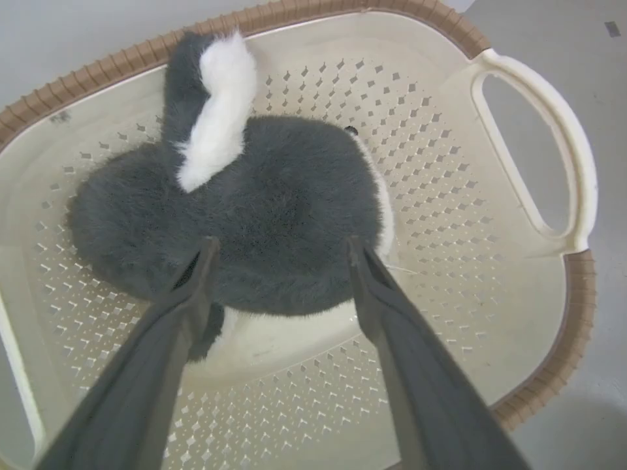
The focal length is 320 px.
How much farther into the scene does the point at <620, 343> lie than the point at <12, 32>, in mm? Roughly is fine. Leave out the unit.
170
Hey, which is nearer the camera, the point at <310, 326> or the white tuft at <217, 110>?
white tuft at <217, 110>
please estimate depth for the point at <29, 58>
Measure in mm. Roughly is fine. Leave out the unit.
190
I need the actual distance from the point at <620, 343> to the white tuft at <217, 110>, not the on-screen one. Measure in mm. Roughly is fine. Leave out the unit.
440
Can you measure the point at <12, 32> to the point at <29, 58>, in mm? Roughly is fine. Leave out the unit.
26
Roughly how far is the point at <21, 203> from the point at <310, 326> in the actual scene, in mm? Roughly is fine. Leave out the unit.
227
